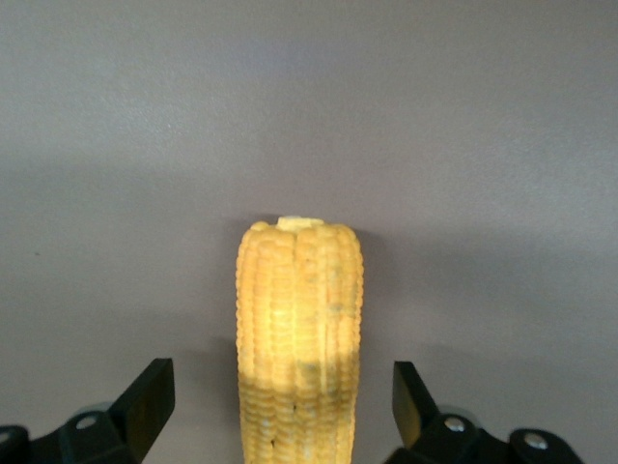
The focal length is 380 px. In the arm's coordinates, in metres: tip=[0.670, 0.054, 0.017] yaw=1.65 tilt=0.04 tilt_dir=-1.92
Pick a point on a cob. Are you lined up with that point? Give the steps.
Cob: pixel (299, 265)
Going straight down, the gripper lands at: (286, 369)
Error right in the image ≈ 0.008 m
Error up in the image ≈ 0.052 m
Image right, in the arm's axes = (cos(yaw), sin(yaw)) = (cos(1.65), sin(1.65)) = (-0.079, 0.997)
Image up, in the arm's axes = (-sin(yaw), cos(yaw)) = (-0.997, -0.079)
Move = error right × image right + error up × image up = 0.008 × (-0.079, 0.997) + 0.052 × (-0.997, -0.079) = (-0.052, 0.004) m
Goal = tip + move = (0.670, 0.054) + (-0.052, 0.004) = (0.618, 0.058) m
Distance to move = √((-0.052)² + 0.004²) = 0.052 m
Lined up (within 0.02 m)? 0.052 ≥ 0.02, so no
